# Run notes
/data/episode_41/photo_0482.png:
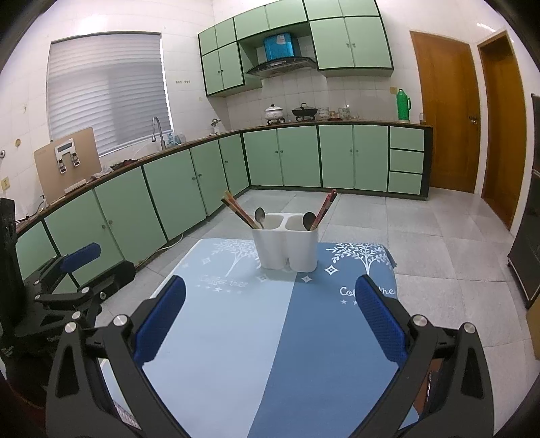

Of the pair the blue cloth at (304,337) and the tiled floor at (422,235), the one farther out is the tiled floor.
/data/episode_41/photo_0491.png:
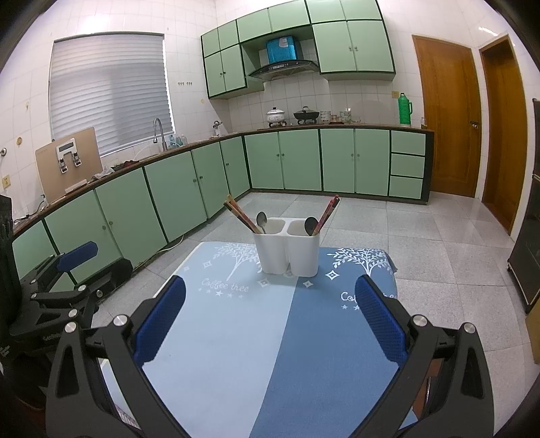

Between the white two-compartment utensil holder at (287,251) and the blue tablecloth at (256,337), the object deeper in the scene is the white two-compartment utensil holder.
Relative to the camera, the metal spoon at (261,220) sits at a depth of 0.5 m.
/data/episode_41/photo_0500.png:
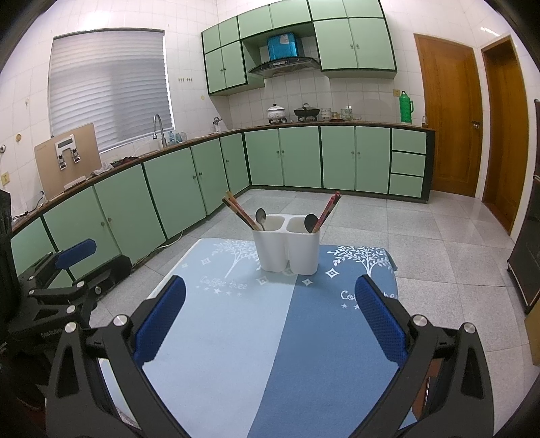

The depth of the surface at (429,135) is 1.4 m.
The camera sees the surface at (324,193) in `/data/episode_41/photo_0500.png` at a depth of 2.2 m.
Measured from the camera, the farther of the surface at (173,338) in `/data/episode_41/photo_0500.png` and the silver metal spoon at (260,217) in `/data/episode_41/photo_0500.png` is the silver metal spoon at (260,217) in `/data/episode_41/photo_0500.png`.
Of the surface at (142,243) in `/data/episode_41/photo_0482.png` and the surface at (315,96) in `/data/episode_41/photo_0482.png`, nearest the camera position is the surface at (142,243) in `/data/episode_41/photo_0482.png`.
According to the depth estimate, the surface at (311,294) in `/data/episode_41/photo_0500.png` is 0.4 m from the camera.
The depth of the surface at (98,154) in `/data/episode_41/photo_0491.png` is 1.1 m.
